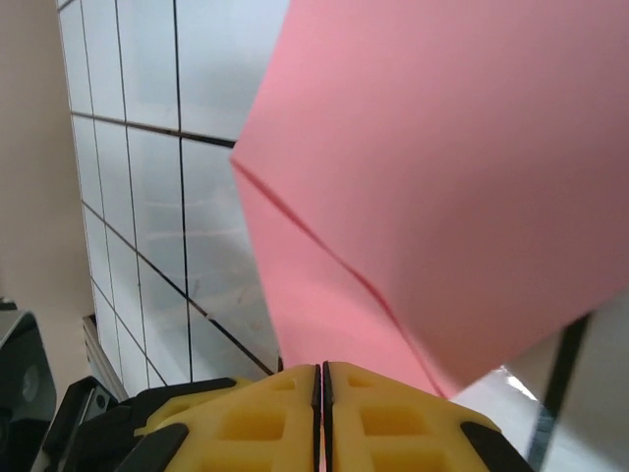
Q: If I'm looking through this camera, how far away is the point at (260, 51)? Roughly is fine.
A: 15 cm
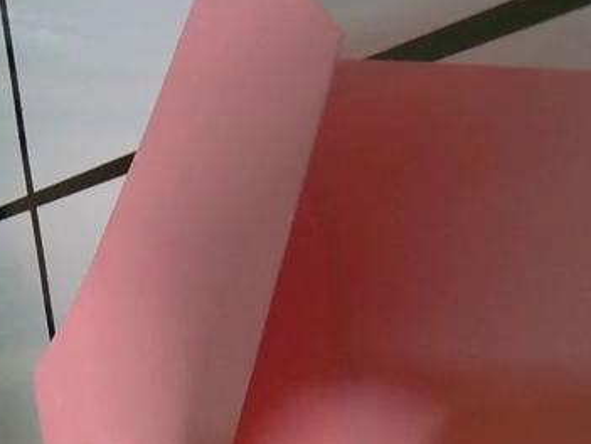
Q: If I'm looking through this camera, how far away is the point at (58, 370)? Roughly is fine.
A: 17 cm
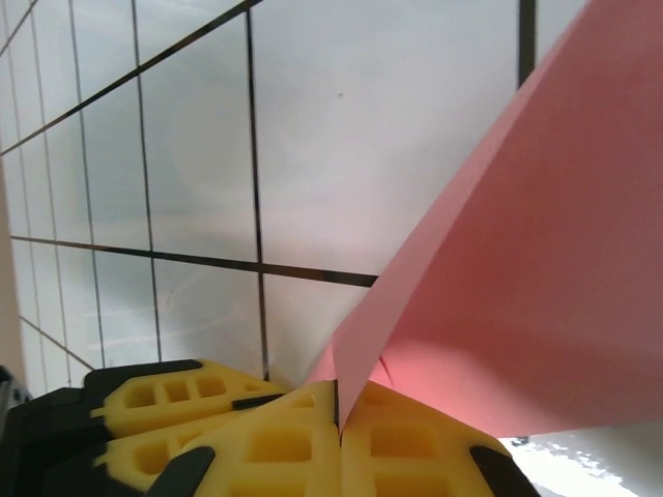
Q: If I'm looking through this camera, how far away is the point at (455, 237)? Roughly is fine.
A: 10 cm
